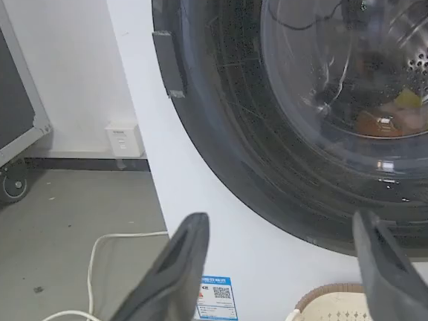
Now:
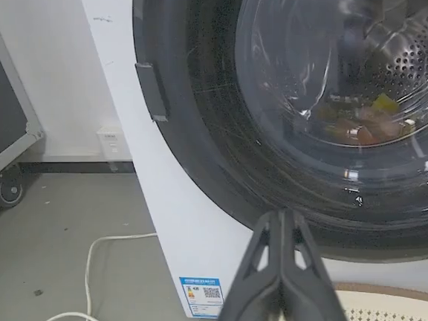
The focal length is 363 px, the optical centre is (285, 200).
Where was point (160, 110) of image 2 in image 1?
[177, 84]
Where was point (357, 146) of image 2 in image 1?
[384, 137]
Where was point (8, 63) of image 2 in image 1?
[18, 54]
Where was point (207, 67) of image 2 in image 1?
[230, 39]
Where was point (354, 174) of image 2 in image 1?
[388, 165]
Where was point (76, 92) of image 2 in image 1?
[86, 86]
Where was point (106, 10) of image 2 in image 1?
out of view
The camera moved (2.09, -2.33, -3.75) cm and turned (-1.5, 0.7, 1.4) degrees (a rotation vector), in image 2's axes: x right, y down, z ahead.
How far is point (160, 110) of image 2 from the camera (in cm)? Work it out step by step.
Same point in image 1: (177, 84)
Lens distortion: small
Corrected for the turn = (177, 84) rotated by (1.5, -0.7, -1.4) degrees = (168, 76)
Disparity in y = 76 - 110 = -34 px
Pixels from centre = 76 - 200 = -124 px
Depth = (focal length * move down - pixels from centre * move ahead) / disparity = (363 * (-2.33) - (-124) * (-3.75)) / (-34) = (-845.79 - 465) / (-34) = -1310.79 / (-34) = 38.6 cm
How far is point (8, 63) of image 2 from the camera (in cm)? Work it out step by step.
Same point in image 1: (18, 54)
Lens distortion: too large to triangulate
Depth by eye ≈ 97.1 cm
